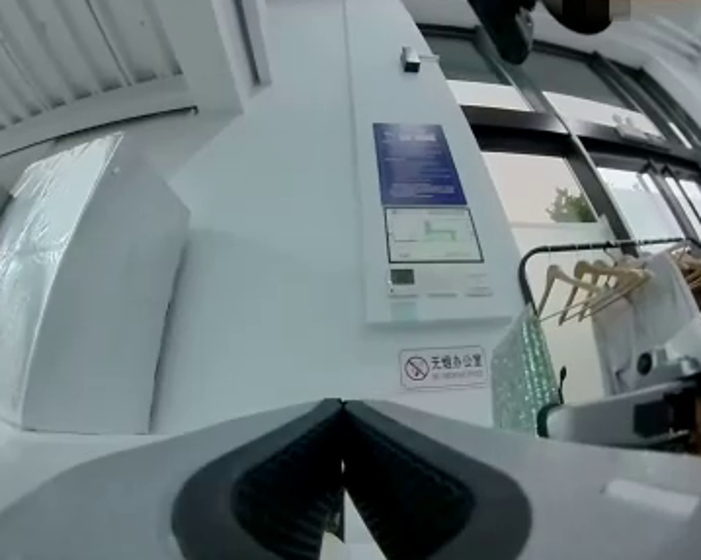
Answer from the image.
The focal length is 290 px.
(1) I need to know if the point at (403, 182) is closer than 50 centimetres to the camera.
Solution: No.
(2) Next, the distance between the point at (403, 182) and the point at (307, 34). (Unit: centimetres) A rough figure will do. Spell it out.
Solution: One hundred fifty-nine centimetres.
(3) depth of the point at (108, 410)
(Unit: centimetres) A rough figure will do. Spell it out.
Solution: Forty-eight centimetres.
